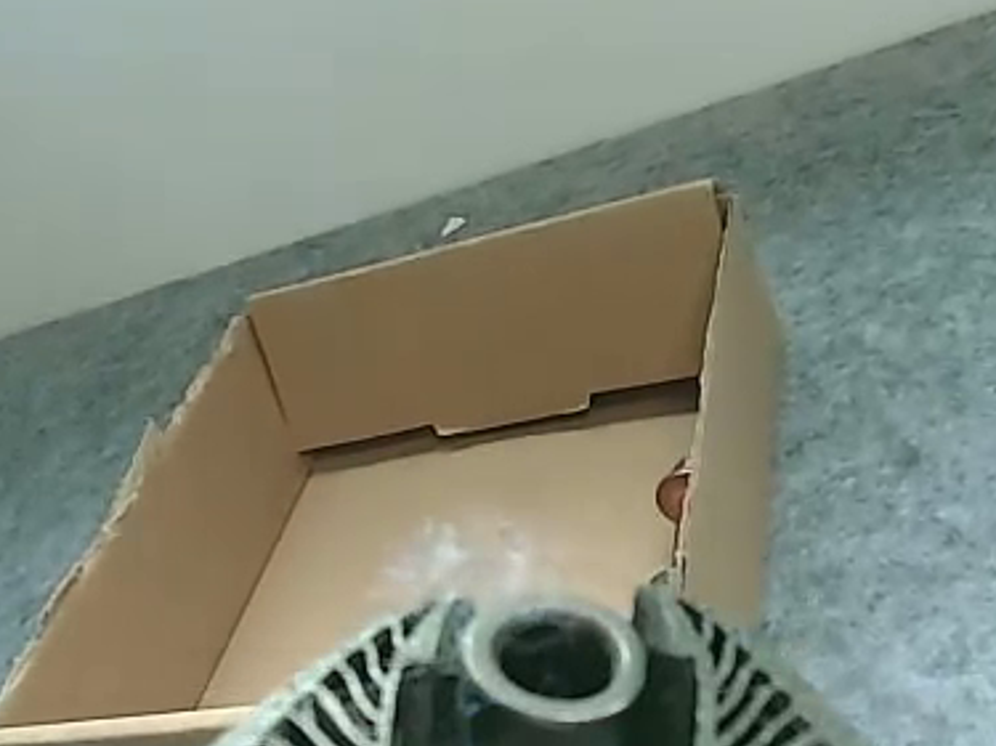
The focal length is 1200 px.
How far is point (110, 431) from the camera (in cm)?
45.0
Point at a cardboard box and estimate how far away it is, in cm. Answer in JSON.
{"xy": [463, 418], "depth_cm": 34.6}
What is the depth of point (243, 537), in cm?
33.5
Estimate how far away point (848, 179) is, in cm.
37.8
